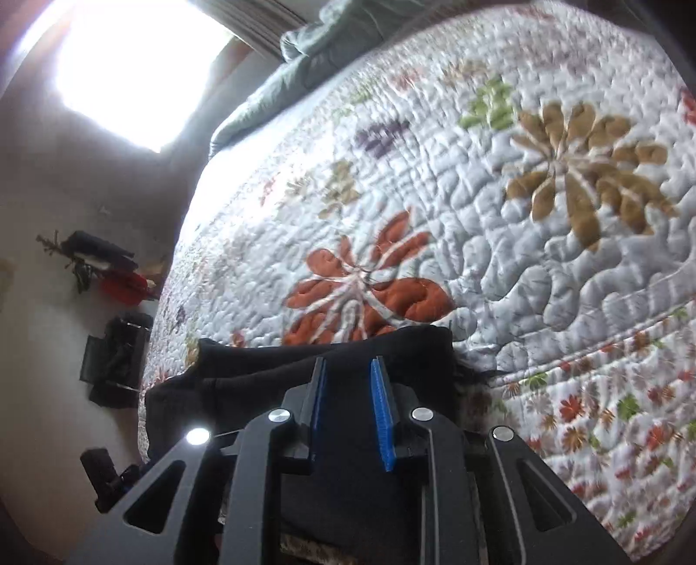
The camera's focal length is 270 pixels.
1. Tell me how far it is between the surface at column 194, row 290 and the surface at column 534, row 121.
69.1 cm or so.
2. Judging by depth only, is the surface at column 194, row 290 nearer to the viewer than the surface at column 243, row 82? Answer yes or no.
Yes.
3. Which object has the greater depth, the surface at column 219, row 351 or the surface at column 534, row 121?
The surface at column 219, row 351 is more distant.
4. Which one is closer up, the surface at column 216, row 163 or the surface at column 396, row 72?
I'd say the surface at column 396, row 72.
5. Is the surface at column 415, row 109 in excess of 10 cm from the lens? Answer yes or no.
Yes.
